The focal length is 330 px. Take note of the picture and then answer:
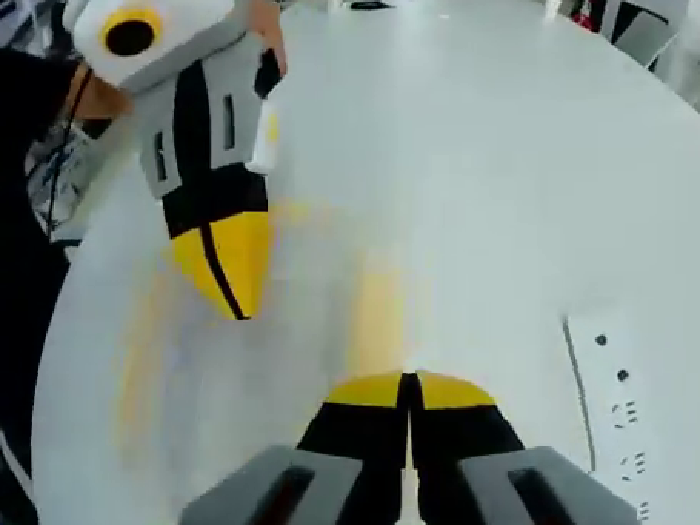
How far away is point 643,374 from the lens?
6.60 inches

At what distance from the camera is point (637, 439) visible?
141 mm

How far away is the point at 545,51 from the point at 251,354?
901 millimetres

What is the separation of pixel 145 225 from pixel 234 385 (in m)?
0.22

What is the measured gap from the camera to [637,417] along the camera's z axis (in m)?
0.15

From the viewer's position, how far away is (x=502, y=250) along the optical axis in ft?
0.84

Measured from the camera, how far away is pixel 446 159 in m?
0.33

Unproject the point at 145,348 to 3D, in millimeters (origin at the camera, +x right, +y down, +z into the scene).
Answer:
(-180, 77, 234)

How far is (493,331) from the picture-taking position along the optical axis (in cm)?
21.7

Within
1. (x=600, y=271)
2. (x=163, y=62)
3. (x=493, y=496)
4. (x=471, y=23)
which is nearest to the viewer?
(x=493, y=496)

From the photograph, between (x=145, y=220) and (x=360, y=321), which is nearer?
(x=360, y=321)

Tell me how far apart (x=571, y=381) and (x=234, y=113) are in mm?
264

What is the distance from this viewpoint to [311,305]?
0.25m

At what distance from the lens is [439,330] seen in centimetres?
22.4

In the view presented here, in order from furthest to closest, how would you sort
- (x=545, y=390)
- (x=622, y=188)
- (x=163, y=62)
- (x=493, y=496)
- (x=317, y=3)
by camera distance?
1. (x=317, y=3)
2. (x=622, y=188)
3. (x=545, y=390)
4. (x=163, y=62)
5. (x=493, y=496)

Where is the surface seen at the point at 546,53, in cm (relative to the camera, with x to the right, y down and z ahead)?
(47.8, -52.8, 57.8)

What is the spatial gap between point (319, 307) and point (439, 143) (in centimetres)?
23.8

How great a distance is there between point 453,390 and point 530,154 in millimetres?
345

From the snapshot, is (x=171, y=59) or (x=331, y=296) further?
(x=331, y=296)

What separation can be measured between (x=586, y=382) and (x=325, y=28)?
94.3 centimetres

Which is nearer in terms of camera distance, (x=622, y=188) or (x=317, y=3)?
(x=622, y=188)

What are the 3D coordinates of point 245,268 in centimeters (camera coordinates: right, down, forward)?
(-4.5, 0.3, 13.3)

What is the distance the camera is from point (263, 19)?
5.30 inches
